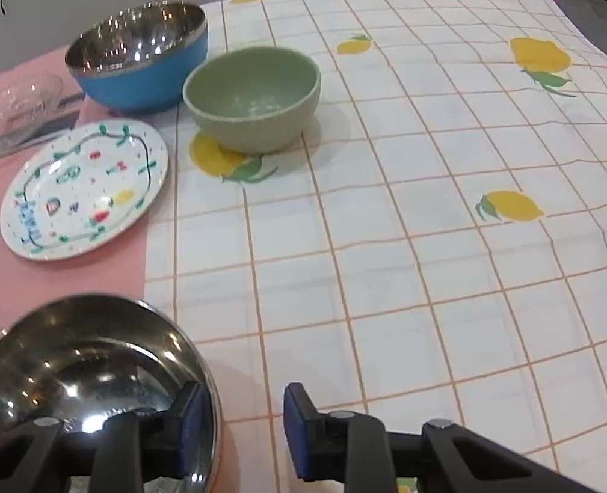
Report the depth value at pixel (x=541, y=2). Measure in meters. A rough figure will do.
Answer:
0.50 m
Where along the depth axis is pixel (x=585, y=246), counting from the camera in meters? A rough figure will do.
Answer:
0.27 m
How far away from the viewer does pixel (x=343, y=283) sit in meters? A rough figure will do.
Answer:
0.27 m
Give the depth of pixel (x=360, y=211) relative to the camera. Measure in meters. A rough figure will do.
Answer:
0.30 m
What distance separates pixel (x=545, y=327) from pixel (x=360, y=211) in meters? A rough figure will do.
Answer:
0.14 m
